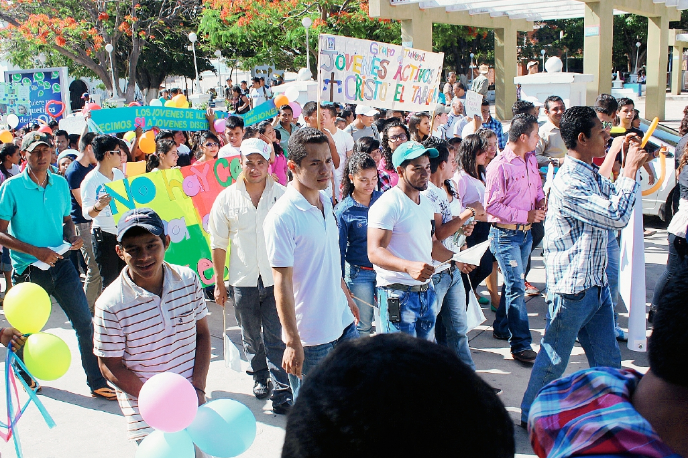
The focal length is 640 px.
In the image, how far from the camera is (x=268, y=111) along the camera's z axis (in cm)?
838

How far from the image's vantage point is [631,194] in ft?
11.3

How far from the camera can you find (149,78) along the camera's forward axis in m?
35.0

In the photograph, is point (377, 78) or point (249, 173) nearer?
point (249, 173)

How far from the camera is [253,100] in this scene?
16623 mm

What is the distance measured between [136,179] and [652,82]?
19.0m

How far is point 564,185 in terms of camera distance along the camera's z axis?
11.8 feet

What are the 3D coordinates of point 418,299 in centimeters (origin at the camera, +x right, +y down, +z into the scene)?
(45, 43, 392)

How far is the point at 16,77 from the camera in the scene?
12864mm

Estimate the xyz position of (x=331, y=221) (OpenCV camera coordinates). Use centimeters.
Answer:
(-7, -4, 364)

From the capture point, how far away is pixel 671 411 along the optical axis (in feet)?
4.26

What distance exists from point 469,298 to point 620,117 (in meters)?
4.07

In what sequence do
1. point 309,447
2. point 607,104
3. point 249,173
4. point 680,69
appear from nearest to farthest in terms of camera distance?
point 309,447
point 249,173
point 607,104
point 680,69

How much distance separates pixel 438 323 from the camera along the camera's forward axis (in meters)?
4.44

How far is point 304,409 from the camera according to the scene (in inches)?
38.6

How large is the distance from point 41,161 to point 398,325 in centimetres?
298

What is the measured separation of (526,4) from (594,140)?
50.3 ft

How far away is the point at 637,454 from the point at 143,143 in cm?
710

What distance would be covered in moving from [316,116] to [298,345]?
590cm

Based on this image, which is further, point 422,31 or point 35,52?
point 35,52

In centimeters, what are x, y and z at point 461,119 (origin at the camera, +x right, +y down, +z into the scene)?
(182, -171, 1007)

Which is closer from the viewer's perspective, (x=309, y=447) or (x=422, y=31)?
(x=309, y=447)

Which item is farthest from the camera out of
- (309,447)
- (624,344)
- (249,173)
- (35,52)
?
(35,52)
